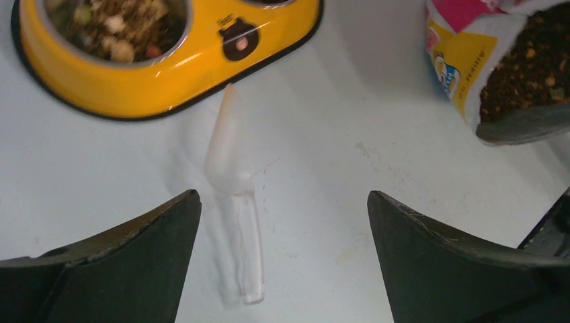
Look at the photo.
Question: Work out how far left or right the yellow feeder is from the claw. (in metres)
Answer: 0.048 m to the left

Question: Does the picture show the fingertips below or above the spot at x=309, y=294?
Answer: Above

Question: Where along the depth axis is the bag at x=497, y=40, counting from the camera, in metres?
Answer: 0.300 m

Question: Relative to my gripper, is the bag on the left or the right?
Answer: Right

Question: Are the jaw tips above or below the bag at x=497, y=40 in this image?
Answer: Below

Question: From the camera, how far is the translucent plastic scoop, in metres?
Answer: 0.338 m

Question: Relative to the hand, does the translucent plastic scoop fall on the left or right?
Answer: Left

